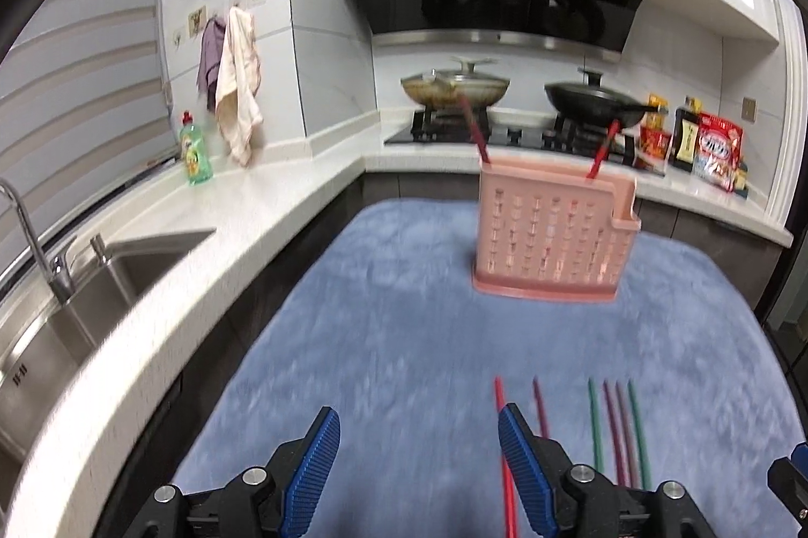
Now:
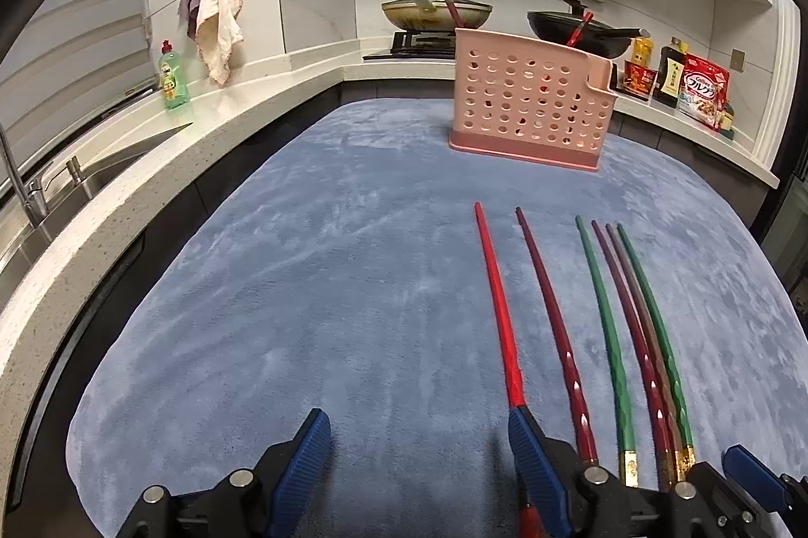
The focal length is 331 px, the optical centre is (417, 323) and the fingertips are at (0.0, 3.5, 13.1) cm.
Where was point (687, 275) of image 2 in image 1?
[687, 423]
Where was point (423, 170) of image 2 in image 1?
[446, 327]
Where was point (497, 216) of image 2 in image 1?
[515, 390]
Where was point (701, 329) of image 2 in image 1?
[688, 483]
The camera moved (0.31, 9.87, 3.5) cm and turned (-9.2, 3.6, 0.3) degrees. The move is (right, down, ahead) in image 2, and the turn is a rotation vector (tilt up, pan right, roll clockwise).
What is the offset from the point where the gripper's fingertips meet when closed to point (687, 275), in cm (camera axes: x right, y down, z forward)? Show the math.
Same point in image 1: (687, 423)
Lens distortion: too large to triangulate
Depth ≈ 21.9 cm
Right of the camera ≈ 24.2 cm
Down from the camera ≈ -4.3 cm
From the fingertips = (right, down, depth) − fingertips = (24.2, -4.3, 21.9) − (0.0, 3.5, 13.1) = (24.2, -7.8, 8.8) cm
Between the fingers? no
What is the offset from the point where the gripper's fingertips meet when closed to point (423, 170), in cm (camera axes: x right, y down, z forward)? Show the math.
Same point in image 1: (446, 327)
Lens distortion: too large to triangulate
Depth ≈ 29.8 cm
Right of the camera ≈ 0.6 cm
Down from the camera ≈ -15.0 cm
From the fingertips = (right, down, depth) − fingertips = (0.6, -15.0, 29.8) − (0.0, 3.5, 13.1) = (0.6, -18.5, 16.7) cm
Between the fingers? no
